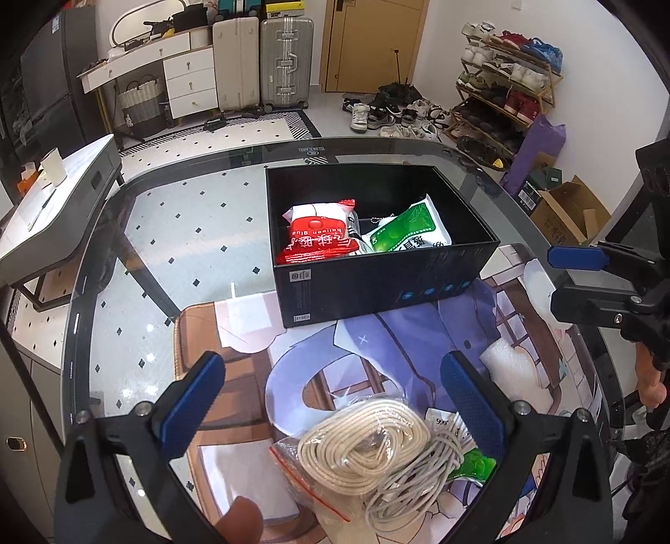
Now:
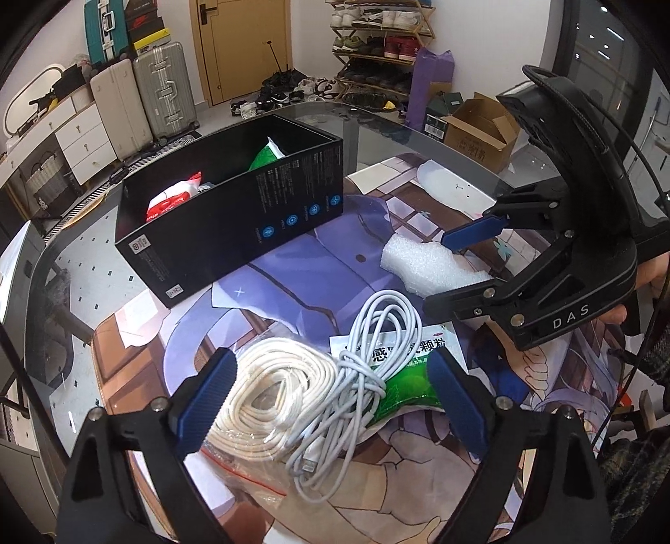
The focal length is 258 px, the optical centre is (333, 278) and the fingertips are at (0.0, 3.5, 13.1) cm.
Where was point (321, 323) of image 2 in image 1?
[425, 393]
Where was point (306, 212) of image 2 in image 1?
[442, 288]
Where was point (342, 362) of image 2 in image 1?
[444, 439]
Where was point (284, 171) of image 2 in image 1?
[451, 256]
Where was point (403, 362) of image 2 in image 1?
[474, 445]
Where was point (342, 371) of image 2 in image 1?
[437, 444]
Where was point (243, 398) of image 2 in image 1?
[354, 444]
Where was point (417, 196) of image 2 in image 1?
[519, 296]
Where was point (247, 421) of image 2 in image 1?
[350, 463]
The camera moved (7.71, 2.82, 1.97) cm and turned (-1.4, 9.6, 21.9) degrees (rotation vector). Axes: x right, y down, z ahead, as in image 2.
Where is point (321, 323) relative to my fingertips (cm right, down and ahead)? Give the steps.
In image 1: (425, 393)
Lens distortion: too large to triangulate
Depth ≈ 17.3 cm
Right of the camera = (x - centre x) · depth / focal length = (321 - 333) · 17.3 / 258 = -0.8 cm
Down from the camera = (y - centre y) · depth / focal length = (323 - 278) · 17.3 / 258 = 3.0 cm
From the fingertips = (right, down, depth) - fingertips = (-0.8, 3.0, 17.3) - (0.0, 3.5, 13.1) = (-0.8, -0.5, 4.2) cm
Between the fingers? no
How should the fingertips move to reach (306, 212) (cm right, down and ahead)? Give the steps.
In image 1: (442, 288)
Lens distortion: too large to triangulate
Depth ≈ 20.5 cm
Right of the camera = (x - centre x) · depth / focal length = (306 - 333) · 20.5 / 258 = -2.1 cm
Down from the camera = (y - centre y) · depth / focal length = (212 - 278) · 20.5 / 258 = -5.2 cm
From the fingertips = (right, down, depth) - fingertips = (-2.1, -5.2, 20.5) - (0.0, 3.5, 13.1) = (-2.1, -8.7, 7.4) cm
Between the fingers? no
